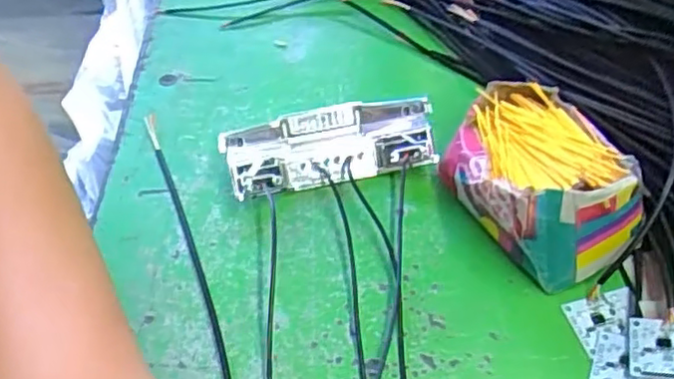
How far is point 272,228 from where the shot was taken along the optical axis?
11.90 inches

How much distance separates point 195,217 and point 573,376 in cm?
17.3

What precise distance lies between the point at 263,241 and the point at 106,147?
106mm

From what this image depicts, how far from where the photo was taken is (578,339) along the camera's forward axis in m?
0.269

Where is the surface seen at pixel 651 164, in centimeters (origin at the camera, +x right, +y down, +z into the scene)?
(13.6, -1.1, 28.8)

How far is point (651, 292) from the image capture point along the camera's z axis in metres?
0.273

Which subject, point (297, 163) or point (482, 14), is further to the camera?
point (482, 14)

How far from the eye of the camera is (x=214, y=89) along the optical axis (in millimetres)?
363

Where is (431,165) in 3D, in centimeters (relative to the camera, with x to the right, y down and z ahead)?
(4.4, -1.1, 31.3)

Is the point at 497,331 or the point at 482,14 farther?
the point at 482,14

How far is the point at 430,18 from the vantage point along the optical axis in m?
0.386

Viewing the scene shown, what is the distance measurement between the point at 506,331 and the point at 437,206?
67 mm

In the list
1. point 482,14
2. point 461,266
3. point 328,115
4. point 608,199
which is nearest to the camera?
point 608,199

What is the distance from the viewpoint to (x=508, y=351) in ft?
0.867

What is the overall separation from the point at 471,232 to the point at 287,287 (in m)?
0.087

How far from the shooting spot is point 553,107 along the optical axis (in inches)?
12.43

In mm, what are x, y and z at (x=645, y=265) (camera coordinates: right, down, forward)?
(131, 32, 283)

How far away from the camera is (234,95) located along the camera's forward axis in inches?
14.15

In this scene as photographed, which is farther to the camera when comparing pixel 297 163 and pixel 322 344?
pixel 297 163

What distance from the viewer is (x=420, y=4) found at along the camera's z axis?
1.302 feet

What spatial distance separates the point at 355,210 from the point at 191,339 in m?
0.093

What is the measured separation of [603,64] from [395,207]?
0.125 m

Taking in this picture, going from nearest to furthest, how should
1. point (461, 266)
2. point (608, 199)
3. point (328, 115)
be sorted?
point (608, 199) < point (461, 266) < point (328, 115)
